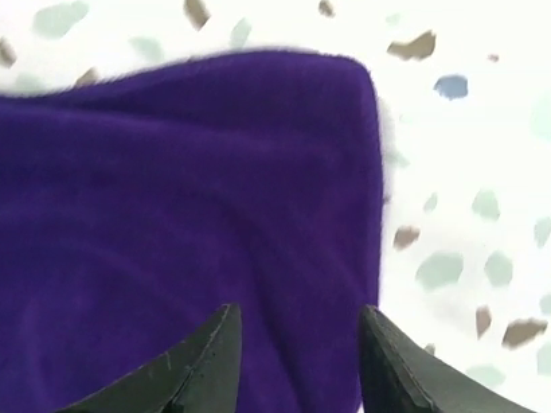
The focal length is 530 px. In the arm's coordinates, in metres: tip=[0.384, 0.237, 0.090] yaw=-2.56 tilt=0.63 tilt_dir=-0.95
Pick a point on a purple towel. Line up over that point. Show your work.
Purple towel: at (54, 236)
Where the gripper would land: (304, 249)
Offset right in the image ≈ -0.109 m
Offset up in the image ≈ 0.005 m
Image right, in the arm's axes = (cos(yaw), sin(yaw)) = (cos(-2.56), sin(-2.56)) = (-0.836, -0.549)
Image up, in the arm's axes = (-sin(yaw), cos(yaw)) = (0.549, -0.836)
Move = offset right * image right + offset up * image up = -0.109 * (-0.836, -0.549) + 0.005 * (0.549, -0.836) = (0.094, 0.056) m
Target = tip + move = (0.384, 0.237) + (0.094, 0.056) = (0.478, 0.293) m
Distance to move = sqrt(0.094^2 + 0.056^2) = 0.109 m
Lined up before moving (within 0.02 m)? 0.109 >= 0.02, so no
